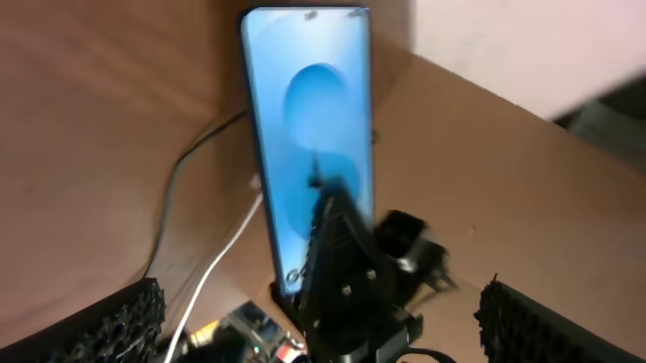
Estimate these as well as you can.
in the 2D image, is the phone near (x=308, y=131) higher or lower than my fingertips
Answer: Higher.
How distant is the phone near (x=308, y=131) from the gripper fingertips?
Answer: 10.6 centimeters.
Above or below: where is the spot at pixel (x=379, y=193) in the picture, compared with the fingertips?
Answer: Above.
